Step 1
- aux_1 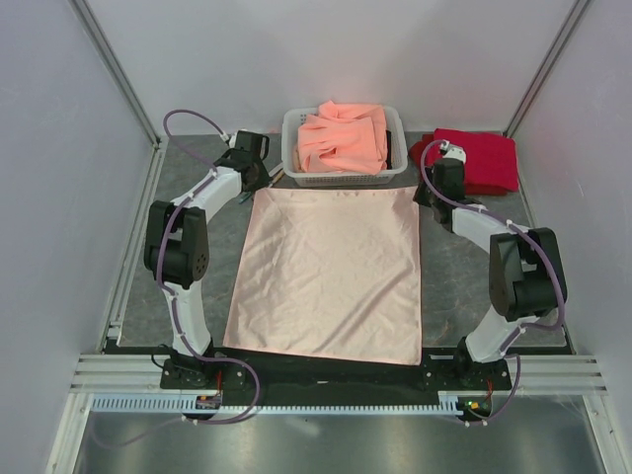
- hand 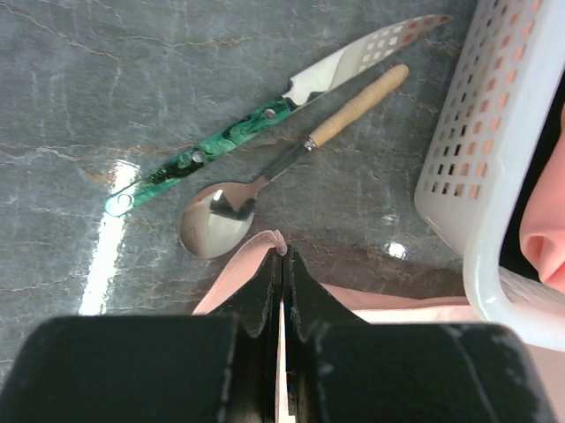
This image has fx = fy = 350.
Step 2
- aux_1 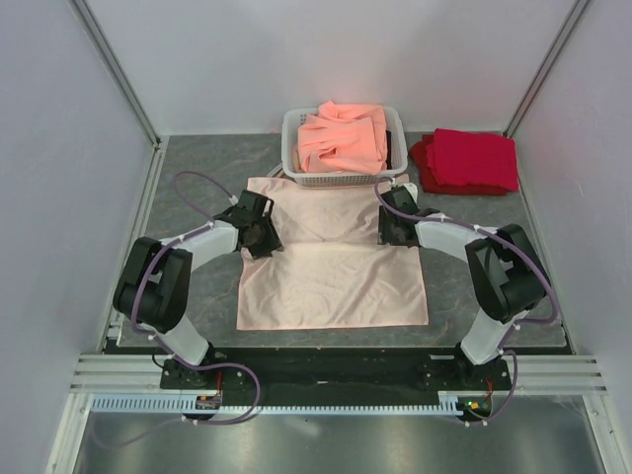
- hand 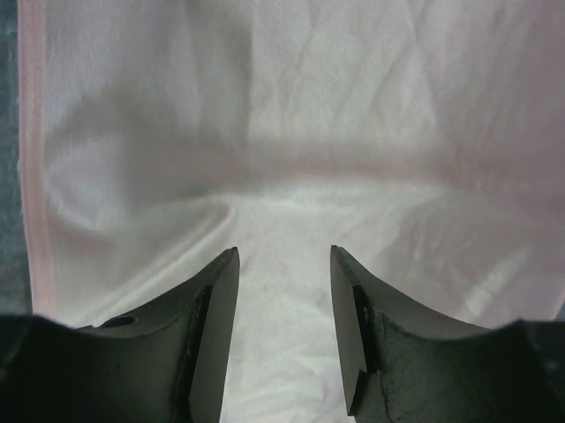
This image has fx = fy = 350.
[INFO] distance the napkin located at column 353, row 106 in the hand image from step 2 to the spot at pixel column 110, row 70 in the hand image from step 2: 4.5 in
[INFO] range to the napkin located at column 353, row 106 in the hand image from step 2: 7.2 in
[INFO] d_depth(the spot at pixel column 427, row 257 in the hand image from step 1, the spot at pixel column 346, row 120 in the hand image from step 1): 1.6 in
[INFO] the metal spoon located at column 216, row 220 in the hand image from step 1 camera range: 7.5 in
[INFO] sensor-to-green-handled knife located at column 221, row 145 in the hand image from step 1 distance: 7.6 in
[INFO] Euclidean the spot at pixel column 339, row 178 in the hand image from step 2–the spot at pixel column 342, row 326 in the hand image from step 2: 3.8 in
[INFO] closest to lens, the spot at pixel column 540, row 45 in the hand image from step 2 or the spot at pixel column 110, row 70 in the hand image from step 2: The spot at pixel column 110, row 70 in the hand image from step 2
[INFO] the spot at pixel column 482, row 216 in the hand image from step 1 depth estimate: 5.0 in
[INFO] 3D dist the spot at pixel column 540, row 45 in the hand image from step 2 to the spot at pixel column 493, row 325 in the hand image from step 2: 10.6 in
